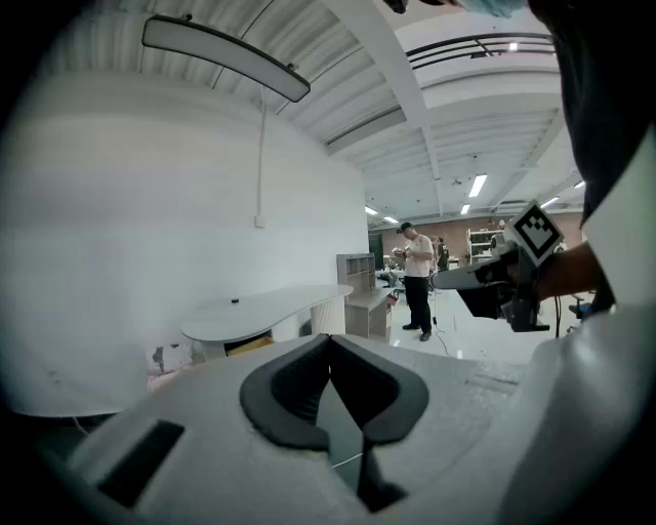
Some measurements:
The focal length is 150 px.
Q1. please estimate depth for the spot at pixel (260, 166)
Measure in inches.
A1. Around 47.6 inches.

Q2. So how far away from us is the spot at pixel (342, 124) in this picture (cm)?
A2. 159.9 centimetres from the camera.

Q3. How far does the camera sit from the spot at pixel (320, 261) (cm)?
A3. 179.6 centimetres or so.

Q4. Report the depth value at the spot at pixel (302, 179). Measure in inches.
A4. Depth: 63.2 inches.

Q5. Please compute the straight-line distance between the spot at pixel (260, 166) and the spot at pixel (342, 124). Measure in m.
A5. Best guess: 1.248 metres.

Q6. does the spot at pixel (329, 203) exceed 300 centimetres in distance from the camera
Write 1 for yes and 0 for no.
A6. 0

